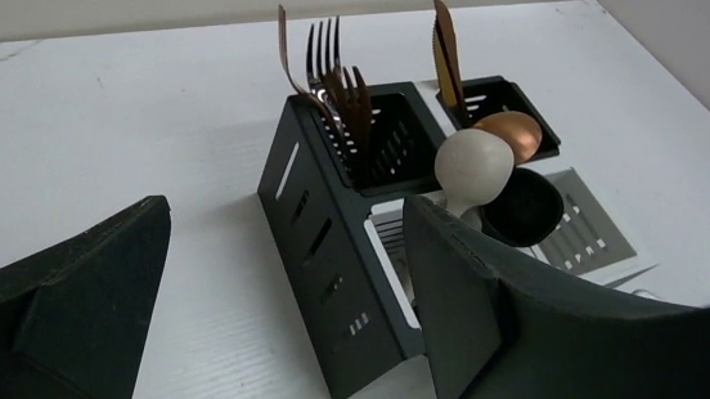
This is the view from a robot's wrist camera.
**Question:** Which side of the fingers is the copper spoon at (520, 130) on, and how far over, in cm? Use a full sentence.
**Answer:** I need to move sideways to line up with the copper spoon at (520, 130), and the move is 14.8 centimetres to the right.

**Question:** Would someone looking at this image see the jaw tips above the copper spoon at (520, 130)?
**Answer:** No.

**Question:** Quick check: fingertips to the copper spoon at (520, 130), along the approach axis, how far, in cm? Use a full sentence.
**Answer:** In the gripper's forward direction, the gap from the tips to the copper spoon at (520, 130) measures 13.4 centimetres.

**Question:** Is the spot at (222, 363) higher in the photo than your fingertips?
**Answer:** No.

